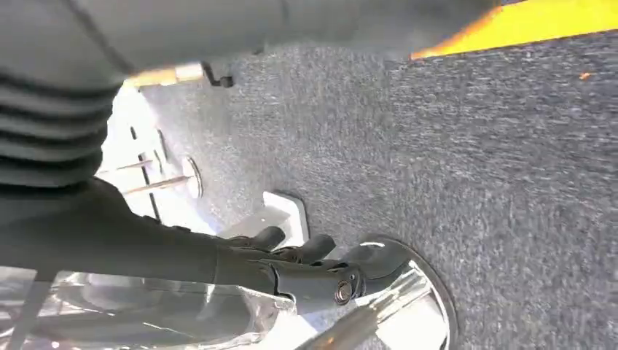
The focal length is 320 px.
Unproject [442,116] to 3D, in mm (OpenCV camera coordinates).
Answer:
(202, -93, 478)

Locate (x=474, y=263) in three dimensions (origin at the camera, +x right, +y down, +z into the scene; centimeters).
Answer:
(26.9, 14.0, 51.0)

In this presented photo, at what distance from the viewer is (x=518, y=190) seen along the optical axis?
426mm

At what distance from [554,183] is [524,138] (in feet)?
0.218

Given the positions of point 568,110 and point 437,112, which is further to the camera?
point 437,112

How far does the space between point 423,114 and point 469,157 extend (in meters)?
0.097

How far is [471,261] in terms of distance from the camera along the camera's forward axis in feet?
1.688

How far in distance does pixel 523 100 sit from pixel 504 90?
0.085ft

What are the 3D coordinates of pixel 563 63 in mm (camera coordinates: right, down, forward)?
(285, -128, 351)

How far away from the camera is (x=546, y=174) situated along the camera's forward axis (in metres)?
0.395

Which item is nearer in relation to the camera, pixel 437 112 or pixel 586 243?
pixel 586 243

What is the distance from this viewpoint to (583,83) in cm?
34.3

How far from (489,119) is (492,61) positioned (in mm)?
76

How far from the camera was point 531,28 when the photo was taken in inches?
14.34

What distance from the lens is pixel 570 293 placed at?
0.416m

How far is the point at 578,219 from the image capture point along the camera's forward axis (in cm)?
38.4

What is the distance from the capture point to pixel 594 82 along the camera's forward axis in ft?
1.102

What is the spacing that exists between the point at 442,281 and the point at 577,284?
0.665 feet

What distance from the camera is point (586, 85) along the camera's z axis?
34.2 centimetres

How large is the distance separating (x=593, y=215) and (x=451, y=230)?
0.189 m
